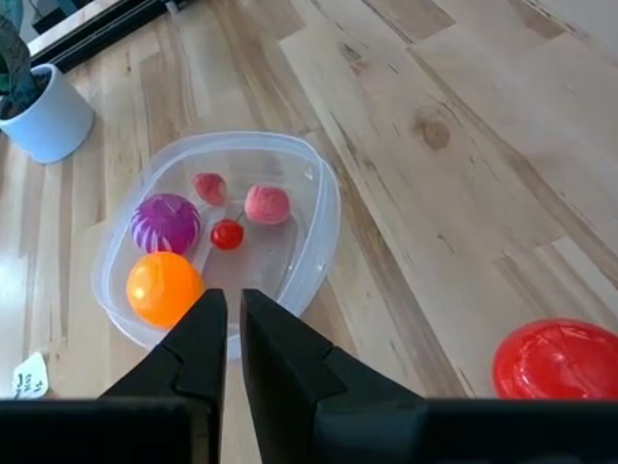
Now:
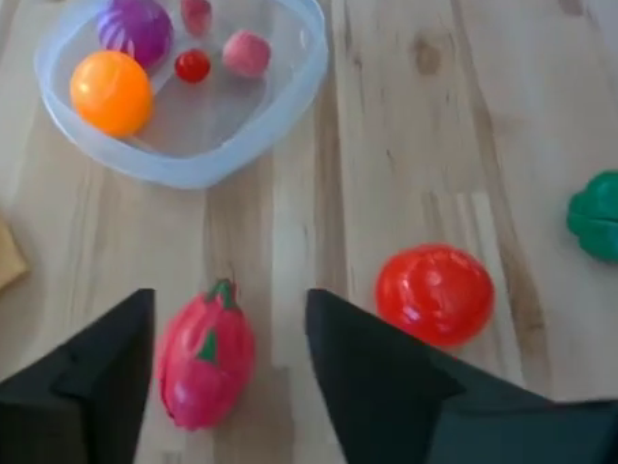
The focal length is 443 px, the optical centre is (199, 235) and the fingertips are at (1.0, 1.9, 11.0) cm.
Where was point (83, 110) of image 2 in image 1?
[144, 314]
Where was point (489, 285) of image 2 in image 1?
out of view
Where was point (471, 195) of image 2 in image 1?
[551, 244]
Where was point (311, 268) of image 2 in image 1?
[415, 382]
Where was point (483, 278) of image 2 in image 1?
[613, 343]
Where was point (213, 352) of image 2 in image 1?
out of view
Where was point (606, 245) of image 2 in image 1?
out of view
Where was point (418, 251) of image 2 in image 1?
[525, 333]
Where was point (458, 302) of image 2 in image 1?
[599, 380]
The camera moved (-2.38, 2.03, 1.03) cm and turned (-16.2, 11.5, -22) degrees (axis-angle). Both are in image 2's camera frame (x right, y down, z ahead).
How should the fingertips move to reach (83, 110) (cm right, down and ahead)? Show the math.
Same point in image 1: (144, 314)
Lens distortion: small
With the camera's turn undone = (144, 314) rotated by (16.2, -11.5, 22) degrees = (49, 146)
Parallax in y = 146 - 110 = 36 px
Pixels from centre = 146 - 235 = -89 px
Depth = (focal length × move down - pixels from centre × move ahead) / parallax = (443 × 2.03 - (-89) × 1.03) / 36 = (899.29 - (-91.67)) / 36 = 990.96 / 36 = 27.5 cm
Right of the camera = (x - centre x) × depth / focal length = (83 - 199) × 27.5 / 443 = -7.2 cm
Down from the camera = (y - centre y) × depth / focal length = (110 - 235) × 27.5 / 443 = -7.8 cm
From the fingertips = (right, down, depth) - fingertips = (-7.2, -7.8, 27.5) - (1.0, 1.9, 11.0) = (-8.2, -9.7, 16.5) cm
Is that point where the fingertips would close? no
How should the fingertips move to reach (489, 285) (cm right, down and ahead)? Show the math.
Same point in image 1: out of view, so can't triangulate
Depth ≈ 21.0 cm
Right of the camera ≈ 13.9 cm
Down from the camera ≈ 2.4 cm
From the fingertips = (right, down, depth) - fingertips = (13.9, 2.4, 21.0) - (1.0, 1.9, 11.0) = (12.9, 0.5, 10.0) cm
Is that point where the fingertips would close? no
